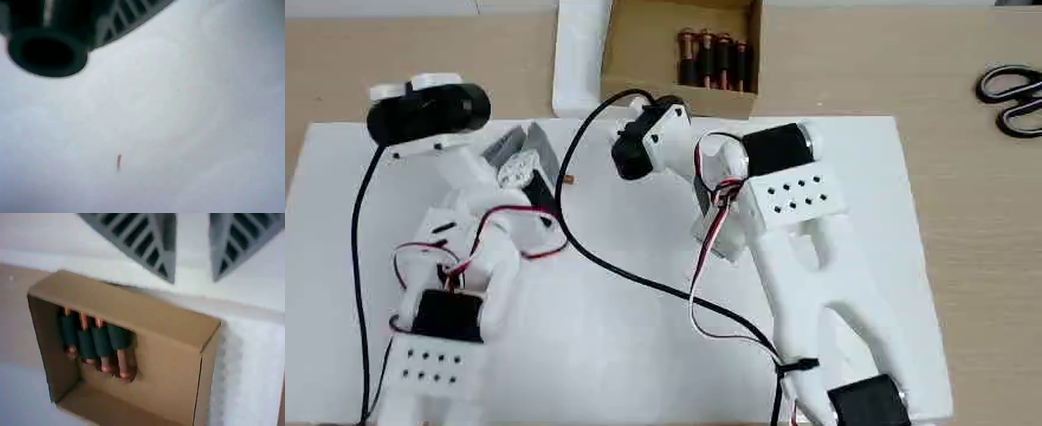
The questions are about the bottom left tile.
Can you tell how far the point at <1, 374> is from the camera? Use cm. approximately 23.0 cm
